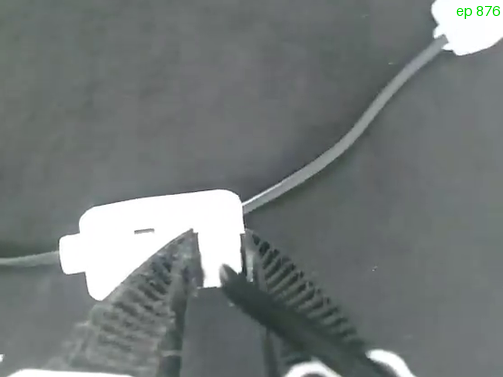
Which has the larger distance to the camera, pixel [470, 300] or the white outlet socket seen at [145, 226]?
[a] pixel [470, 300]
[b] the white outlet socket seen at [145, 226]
[a] pixel [470, 300]
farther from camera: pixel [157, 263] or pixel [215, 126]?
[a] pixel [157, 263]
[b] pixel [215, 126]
[b] pixel [215, 126]
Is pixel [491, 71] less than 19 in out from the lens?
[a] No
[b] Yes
[b] Yes
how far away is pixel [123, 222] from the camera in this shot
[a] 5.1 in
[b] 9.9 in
[a] 5.1 in
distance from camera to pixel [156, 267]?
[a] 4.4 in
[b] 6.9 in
[a] 4.4 in
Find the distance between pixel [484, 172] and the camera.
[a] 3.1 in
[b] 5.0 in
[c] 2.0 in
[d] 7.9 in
[d] 7.9 in
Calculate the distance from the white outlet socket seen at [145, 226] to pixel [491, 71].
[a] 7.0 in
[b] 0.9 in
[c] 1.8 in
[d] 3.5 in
[a] 7.0 in
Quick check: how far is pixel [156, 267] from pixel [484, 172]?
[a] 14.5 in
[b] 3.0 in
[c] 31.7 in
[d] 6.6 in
[d] 6.6 in
